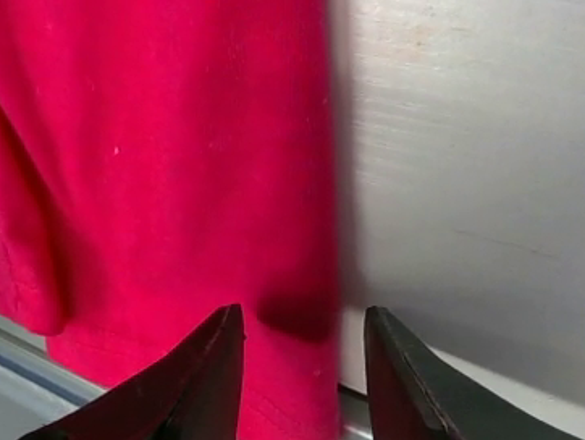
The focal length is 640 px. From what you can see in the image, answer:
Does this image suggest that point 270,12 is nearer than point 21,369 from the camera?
Yes

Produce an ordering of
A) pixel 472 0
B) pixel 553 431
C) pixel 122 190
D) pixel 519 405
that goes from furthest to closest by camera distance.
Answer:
pixel 122 190
pixel 519 405
pixel 472 0
pixel 553 431

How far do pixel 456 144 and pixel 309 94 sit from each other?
0.029m

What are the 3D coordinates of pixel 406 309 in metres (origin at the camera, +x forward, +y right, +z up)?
(0.145, 0.026, -0.021)

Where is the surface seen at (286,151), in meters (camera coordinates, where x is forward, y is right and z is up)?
(0.130, -0.001, 0.014)

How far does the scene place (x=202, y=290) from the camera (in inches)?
6.63

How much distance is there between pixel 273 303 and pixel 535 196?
0.227ft

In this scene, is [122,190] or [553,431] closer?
[553,431]

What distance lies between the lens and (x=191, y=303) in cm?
17.4

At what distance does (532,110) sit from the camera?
10.4cm

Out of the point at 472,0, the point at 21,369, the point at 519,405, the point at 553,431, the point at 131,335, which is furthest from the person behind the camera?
the point at 21,369

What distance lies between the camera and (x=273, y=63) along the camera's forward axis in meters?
0.121

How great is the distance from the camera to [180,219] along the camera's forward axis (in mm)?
157

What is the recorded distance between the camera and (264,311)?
159 mm

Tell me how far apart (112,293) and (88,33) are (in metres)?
0.081

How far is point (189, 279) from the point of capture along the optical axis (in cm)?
16.8

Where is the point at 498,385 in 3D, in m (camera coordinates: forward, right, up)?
(0.144, 0.047, -0.038)

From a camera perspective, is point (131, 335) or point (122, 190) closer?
point (122, 190)

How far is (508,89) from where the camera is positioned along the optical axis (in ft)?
0.343

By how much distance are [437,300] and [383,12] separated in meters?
0.063

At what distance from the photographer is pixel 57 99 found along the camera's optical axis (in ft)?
0.518

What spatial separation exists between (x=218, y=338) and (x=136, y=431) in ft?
0.142

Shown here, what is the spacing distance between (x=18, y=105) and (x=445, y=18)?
0.367 ft
